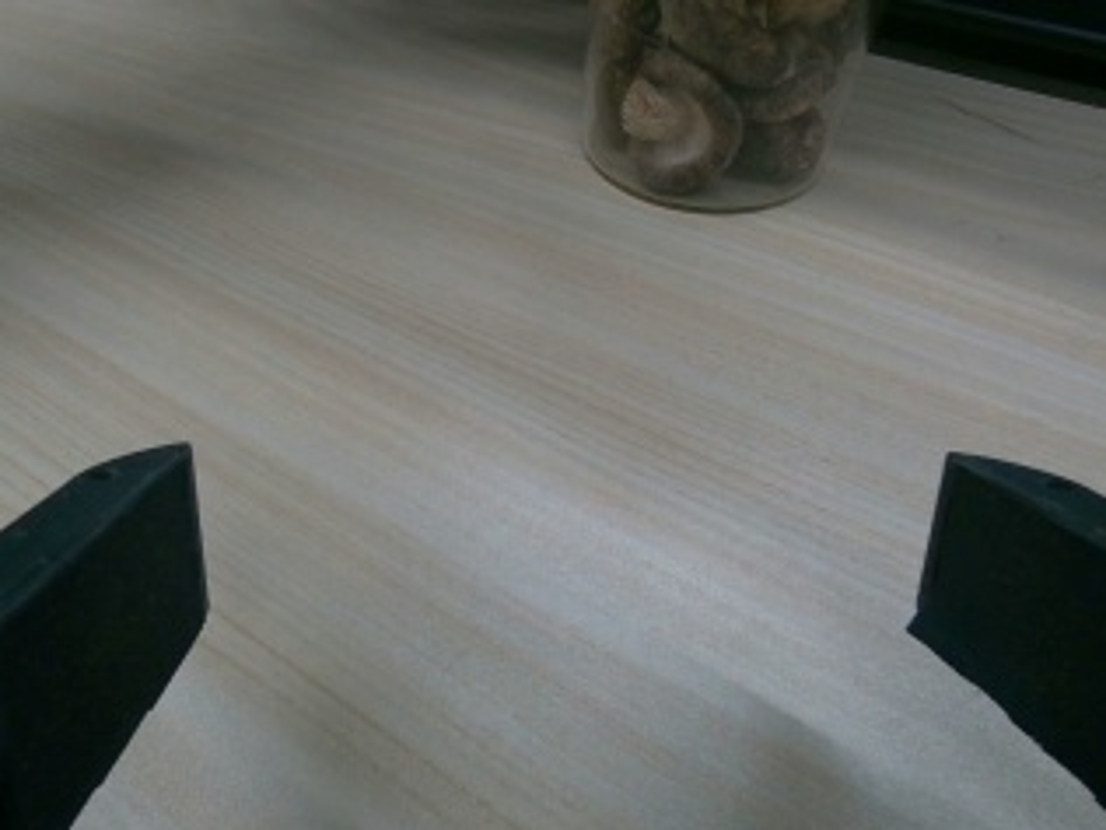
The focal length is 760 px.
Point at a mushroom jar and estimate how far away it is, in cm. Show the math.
Pixel: (719, 75)
Edge pixels: (586, 105), (838, 105)
Span in pixels = 838 − 586 = 252 px
Physical span ≈ 5.8 cm
Distance from the camera = focal length × physical span ÷ span in pixels = 760 × 5.8 ÷ 252 = 17.5 cm
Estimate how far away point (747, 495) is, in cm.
13.5
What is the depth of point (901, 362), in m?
0.155
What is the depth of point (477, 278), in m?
0.173
